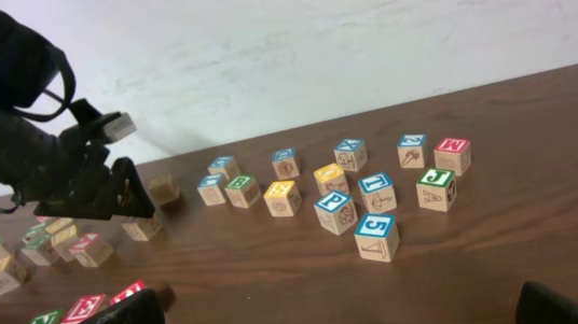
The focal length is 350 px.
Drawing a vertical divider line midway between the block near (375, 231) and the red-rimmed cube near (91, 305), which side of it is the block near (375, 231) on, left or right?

right

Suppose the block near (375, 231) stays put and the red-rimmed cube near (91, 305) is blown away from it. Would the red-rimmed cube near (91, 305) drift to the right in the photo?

no

